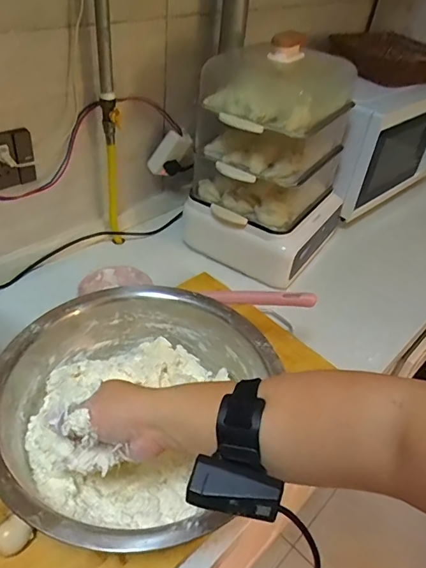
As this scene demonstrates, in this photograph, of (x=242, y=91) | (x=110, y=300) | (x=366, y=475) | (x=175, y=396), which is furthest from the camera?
(x=242, y=91)

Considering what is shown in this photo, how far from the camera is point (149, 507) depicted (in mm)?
491

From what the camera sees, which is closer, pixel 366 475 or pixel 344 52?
pixel 366 475

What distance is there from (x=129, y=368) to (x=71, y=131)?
448mm

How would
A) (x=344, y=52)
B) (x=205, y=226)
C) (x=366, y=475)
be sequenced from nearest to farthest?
(x=366, y=475)
(x=205, y=226)
(x=344, y=52)

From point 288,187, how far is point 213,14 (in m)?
0.400

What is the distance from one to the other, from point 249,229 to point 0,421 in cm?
53.0

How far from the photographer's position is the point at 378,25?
188.0cm

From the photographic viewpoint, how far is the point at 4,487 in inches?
16.60

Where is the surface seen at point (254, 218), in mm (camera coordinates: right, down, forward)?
(78, -124, 846)

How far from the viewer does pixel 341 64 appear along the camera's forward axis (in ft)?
2.892

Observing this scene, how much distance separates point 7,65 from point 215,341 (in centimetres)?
56.1

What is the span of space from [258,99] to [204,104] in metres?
0.113

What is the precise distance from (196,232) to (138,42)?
0.371m

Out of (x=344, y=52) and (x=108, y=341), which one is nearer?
(x=108, y=341)

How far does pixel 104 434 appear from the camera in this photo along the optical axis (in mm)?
391

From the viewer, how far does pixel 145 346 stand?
0.657m

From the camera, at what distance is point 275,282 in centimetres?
86.9

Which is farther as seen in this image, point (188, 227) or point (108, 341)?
point (188, 227)

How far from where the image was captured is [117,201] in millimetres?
915

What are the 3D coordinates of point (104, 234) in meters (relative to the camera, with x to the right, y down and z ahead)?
(-0.229, -0.104, 0.943)

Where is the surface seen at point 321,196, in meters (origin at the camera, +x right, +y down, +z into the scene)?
(0.223, -0.180, 0.919)

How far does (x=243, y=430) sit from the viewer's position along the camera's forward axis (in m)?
0.353
